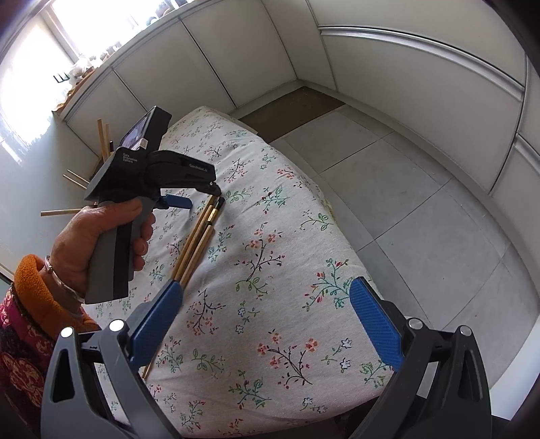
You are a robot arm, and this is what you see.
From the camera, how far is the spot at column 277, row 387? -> 5.5 in
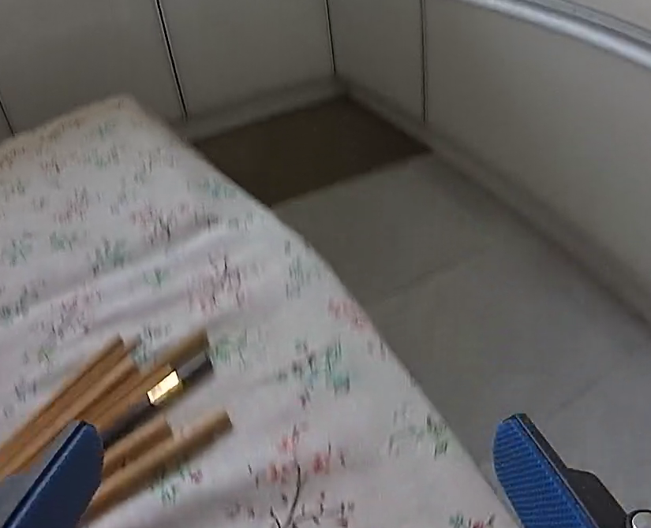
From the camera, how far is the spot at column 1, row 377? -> 10.7 in
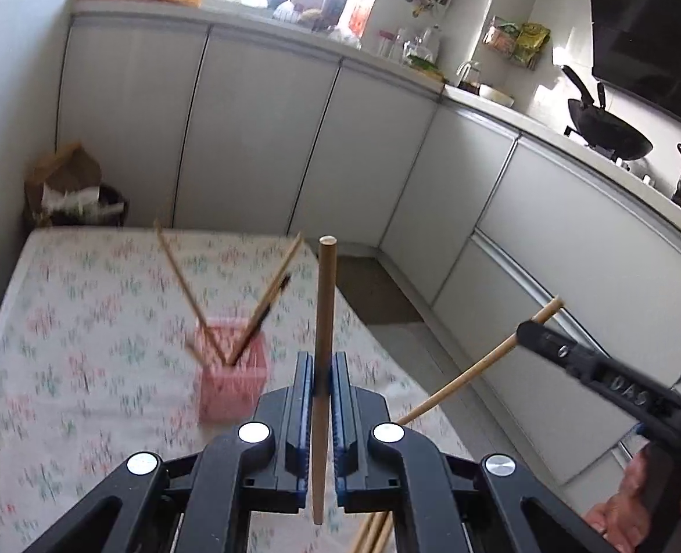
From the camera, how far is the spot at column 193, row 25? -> 27.8 in
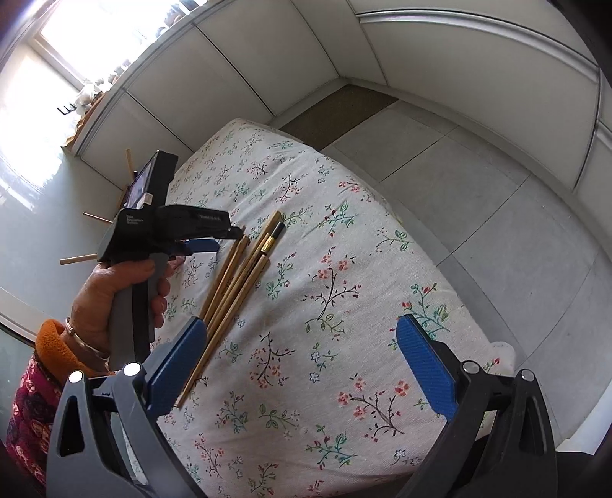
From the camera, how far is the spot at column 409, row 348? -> 3.8 in
